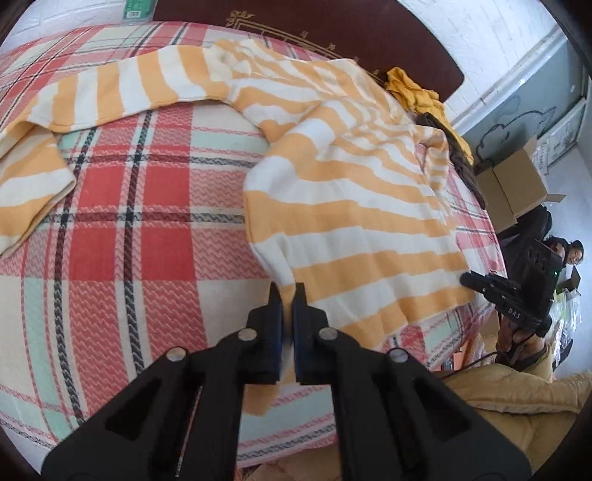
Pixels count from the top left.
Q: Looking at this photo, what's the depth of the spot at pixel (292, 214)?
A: 168 millimetres.
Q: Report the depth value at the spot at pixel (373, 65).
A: 436 millimetres.
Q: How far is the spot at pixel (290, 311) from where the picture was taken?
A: 107 millimetres.
